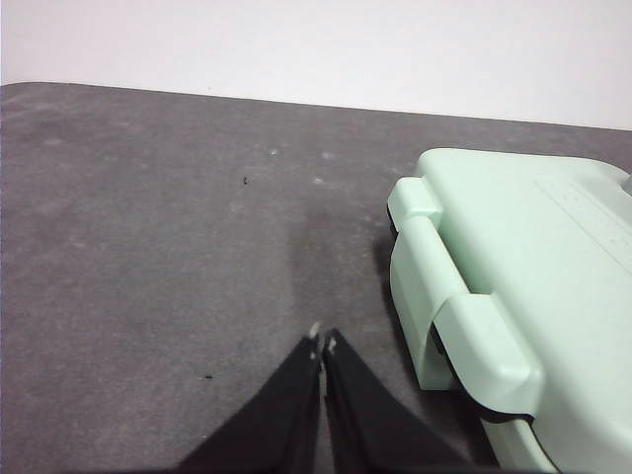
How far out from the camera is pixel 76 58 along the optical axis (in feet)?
2.042

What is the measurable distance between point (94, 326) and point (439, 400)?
207 millimetres

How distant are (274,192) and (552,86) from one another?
0.535m

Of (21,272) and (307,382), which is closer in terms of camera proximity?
(307,382)

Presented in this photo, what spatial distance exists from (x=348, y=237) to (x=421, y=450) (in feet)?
1.042

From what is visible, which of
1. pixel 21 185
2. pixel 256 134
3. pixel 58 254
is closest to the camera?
pixel 58 254

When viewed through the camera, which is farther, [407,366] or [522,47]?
[522,47]

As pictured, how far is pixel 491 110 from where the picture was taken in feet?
2.387

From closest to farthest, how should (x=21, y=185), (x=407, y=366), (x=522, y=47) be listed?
(x=407, y=366) → (x=21, y=185) → (x=522, y=47)

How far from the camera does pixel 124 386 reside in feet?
0.781

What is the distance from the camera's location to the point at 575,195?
0.292 metres

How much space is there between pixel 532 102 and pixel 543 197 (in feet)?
1.713

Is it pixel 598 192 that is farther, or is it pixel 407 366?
pixel 598 192

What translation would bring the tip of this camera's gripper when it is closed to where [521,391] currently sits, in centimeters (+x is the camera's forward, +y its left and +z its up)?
(5.0, -7.5, -3.0)

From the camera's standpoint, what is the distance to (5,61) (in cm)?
61.5

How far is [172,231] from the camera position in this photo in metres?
0.362

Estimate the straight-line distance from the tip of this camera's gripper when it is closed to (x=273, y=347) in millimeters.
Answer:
156

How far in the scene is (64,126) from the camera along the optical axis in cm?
51.2

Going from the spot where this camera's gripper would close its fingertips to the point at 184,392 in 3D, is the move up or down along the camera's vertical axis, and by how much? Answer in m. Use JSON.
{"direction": "down", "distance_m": 0.053}

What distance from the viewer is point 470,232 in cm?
24.7

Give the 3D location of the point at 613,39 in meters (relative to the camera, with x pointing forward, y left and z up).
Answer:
(0.682, -0.442, 0.301)

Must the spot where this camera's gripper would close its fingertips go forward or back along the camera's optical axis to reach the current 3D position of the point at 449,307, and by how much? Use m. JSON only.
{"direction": "forward", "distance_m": 0.086}

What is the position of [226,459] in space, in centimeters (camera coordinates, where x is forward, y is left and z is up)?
(6.8, 1.5, -3.4)

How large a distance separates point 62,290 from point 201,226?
0.374ft

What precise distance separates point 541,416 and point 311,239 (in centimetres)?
23.3

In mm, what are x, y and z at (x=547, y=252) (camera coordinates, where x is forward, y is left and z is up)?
(230, -114, -8)

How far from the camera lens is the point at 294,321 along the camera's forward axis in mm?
292
